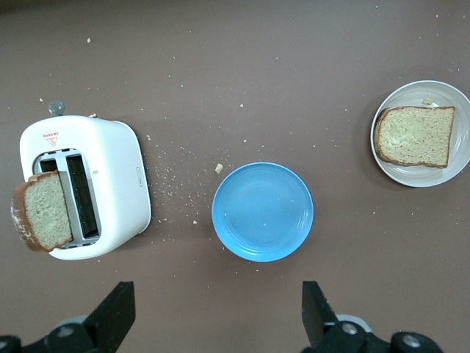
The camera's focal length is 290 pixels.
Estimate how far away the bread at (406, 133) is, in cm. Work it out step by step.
Real span: about 14.1 cm
Opposite edges: (374, 131), (450, 137)
Span in pixels = sqrt((450 - 374)^2 + (137 - 131)^2) = 76 px
Distance from the camera = focal length * real span / span in pixels = 290 * 14.1 / 76 = 53.8 cm
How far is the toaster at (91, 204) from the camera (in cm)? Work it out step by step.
Real span: about 21.5 cm
Opposite edges: (71, 115), (102, 254)
Span in pixels = sqrt((102 - 71)^2 + (254 - 115)^2) = 142 px
Distance from the camera = focal length * real span / span in pixels = 290 * 21.5 / 142 = 43.9 cm
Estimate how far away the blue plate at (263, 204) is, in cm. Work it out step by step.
Real span: about 19.8 cm
Opposite edges: (211, 212), (313, 212)
Span in pixels = 313 - 211 = 102 px
Distance from the camera = focal length * real span / span in pixels = 290 * 19.8 / 102 = 56.3 cm
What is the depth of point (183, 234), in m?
0.591
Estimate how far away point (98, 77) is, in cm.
56.6
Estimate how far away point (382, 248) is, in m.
0.577
